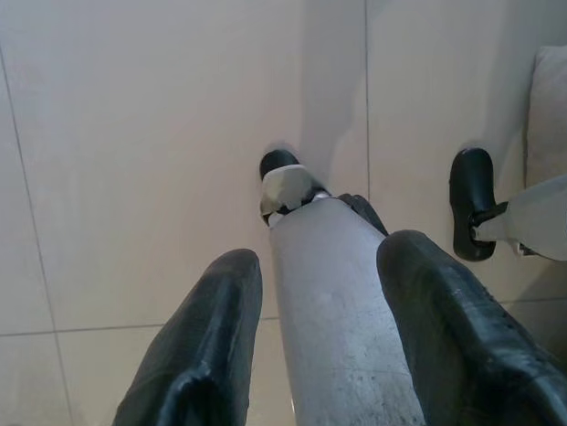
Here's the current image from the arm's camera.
Which has the larger depth value, the surface at (7, 171) or the surface at (374, 389)?
=> That's the surface at (7, 171).
Between the surface at (276, 60) and the surface at (93, 420), how far is it? Round it.
=> 75 centimeters or so.
Guess how far the surface at (93, 420) is from the lens. Round it.
=> The depth is 72 centimeters.
Range to the surface at (276, 60)? Round it.
=> Looks like 62 centimeters.
depth check: the surface at (31, 186) vs the surface at (313, 311), which is farther
=> It's the surface at (31, 186).
Judging from the image, how far is the surface at (313, 311) from the surface at (7, 171)? Round it.
=> That's roughly 70 centimeters.
Measure the surface at (31, 186) to the surface at (374, 389), straight line. Round it.
=> approx 71 centimeters
